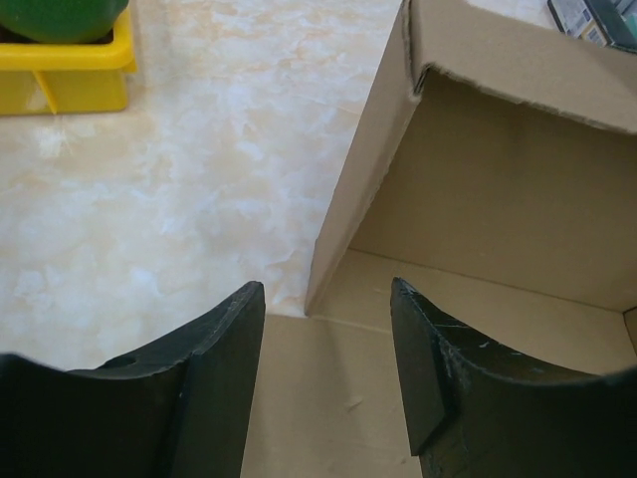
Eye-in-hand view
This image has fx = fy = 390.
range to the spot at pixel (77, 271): 0.24 metres.
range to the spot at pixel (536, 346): 0.28 metres.
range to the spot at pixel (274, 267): 0.27 metres.
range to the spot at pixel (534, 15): 0.56 metres.
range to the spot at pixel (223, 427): 0.09 metres.
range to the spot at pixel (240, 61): 0.38 metres.
